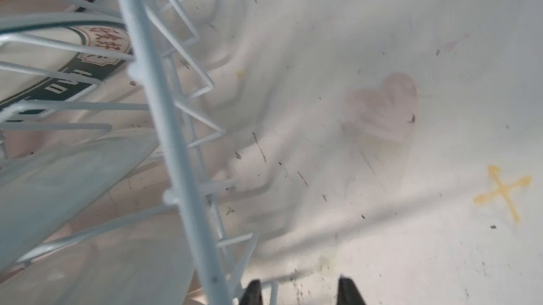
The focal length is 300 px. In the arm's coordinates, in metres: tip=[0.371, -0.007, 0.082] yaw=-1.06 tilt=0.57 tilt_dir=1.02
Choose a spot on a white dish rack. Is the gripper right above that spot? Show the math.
White dish rack: pixel (221, 274)
Spot straight below the gripper: (334, 225)
Offset right in the image ≈ -0.003 m
Offset up in the image ≈ 0.023 m (as if seen from straight overhead; perspective puts the point's pixel below the landing spot)
Image right, in the arm's axes = (cos(yaw), sin(yaw)) = (cos(-1.06), sin(-1.06)) = (0.489, -0.872)
Image up, in the arm's axes = (-sin(yaw), cos(yaw)) = (0.872, 0.489)
Move = offset right × image right + offset up × image up = -0.003 × (0.489, -0.872) + 0.023 × (0.872, 0.489) = (0.019, 0.014) m
Goal = tip + move = (0.371, -0.007) + (0.019, 0.014) = (0.390, 0.007) m
Distance to move = √(0.019² + 0.014²) = 0.024 m
Lined up (within 0.02 m)? 0.024 ≥ 0.02, so no
